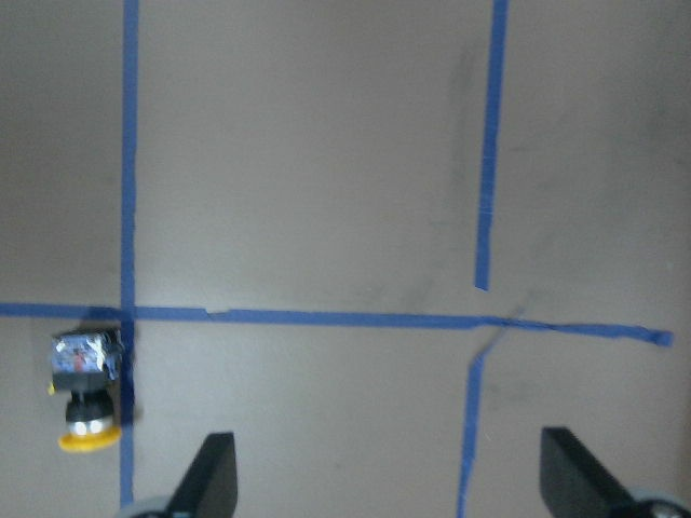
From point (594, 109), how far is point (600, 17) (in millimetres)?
59

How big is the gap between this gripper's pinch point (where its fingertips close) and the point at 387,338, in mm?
188

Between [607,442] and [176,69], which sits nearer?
[176,69]

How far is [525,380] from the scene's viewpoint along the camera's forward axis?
0.350m

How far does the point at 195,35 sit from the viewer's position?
32.9cm

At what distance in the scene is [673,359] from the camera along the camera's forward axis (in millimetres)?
348

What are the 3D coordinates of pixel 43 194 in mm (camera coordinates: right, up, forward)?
(-207, 45, 341)

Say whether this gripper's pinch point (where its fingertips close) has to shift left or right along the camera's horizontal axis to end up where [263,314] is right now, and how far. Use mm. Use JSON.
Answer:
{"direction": "left", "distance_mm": 70}

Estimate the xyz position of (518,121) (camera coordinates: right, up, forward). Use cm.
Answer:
(11.4, 9.3, 33.2)

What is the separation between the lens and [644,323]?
1.133 feet

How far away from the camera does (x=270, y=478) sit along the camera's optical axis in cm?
35.8

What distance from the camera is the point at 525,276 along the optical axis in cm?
34.3

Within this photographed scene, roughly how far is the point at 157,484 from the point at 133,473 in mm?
19

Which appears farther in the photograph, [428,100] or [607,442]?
[607,442]

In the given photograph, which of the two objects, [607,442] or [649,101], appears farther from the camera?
[607,442]

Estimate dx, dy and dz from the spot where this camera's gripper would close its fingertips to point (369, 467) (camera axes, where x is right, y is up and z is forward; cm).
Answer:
(0.4, -9.0, 19.6)

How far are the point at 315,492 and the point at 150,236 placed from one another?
215 mm

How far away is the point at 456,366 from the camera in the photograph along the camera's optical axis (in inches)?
13.74

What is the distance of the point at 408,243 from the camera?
341 millimetres

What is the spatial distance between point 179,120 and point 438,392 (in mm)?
257

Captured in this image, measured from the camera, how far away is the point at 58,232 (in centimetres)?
34.3

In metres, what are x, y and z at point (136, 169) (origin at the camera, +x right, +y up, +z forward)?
(-0.142, 0.061, 0.338)

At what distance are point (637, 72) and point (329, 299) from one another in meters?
0.254

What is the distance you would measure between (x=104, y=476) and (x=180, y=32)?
0.315 m

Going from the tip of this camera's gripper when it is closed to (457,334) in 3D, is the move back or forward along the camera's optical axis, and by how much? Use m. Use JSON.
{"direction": "forward", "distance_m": 0.186}
